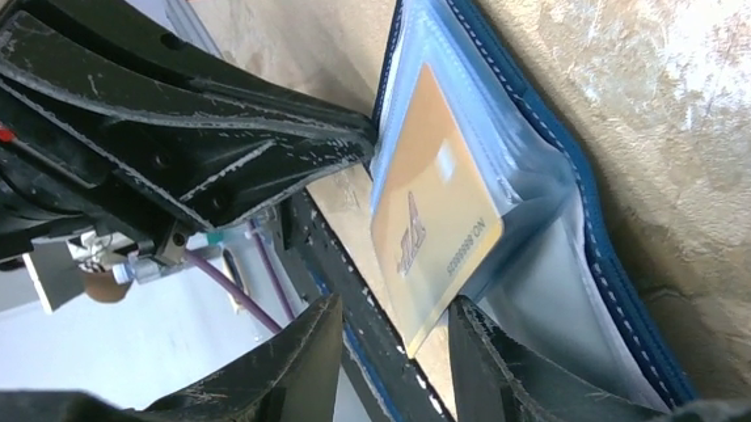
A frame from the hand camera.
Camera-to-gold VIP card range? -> ~14.4 cm
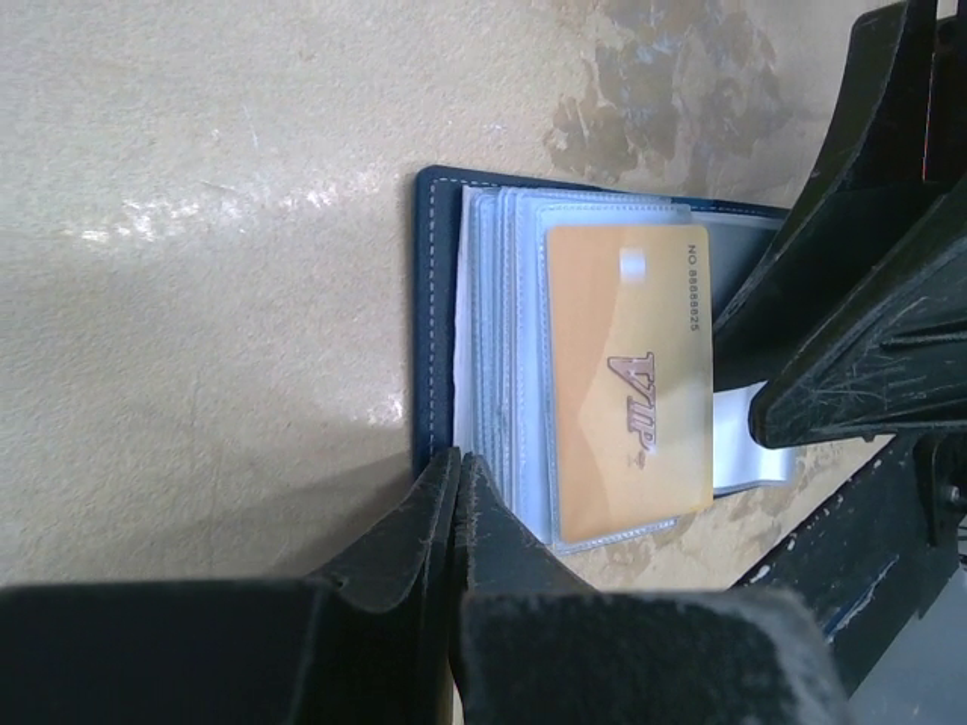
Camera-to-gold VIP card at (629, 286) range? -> ~16.1 cm
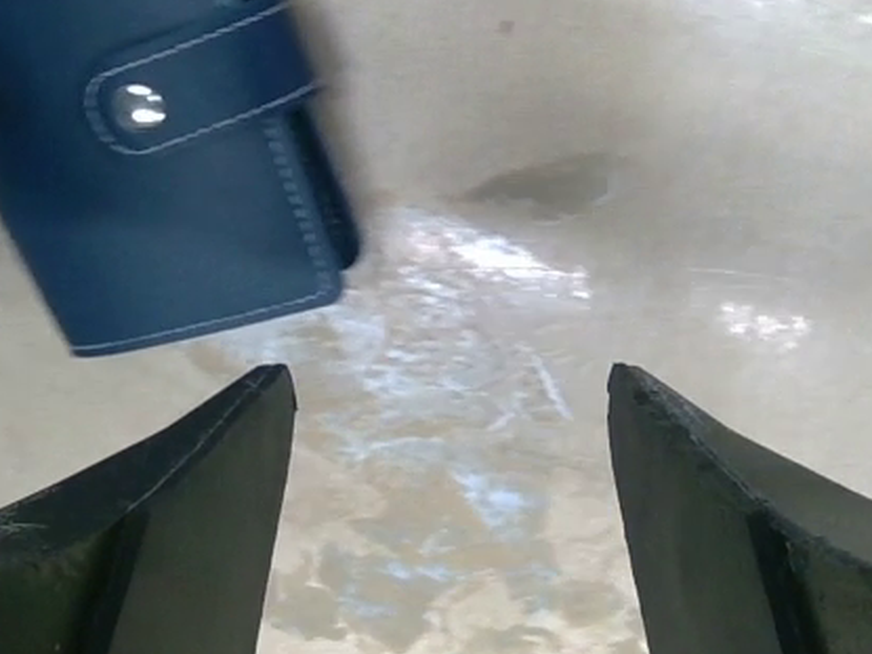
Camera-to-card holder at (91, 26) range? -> ~15.9 cm
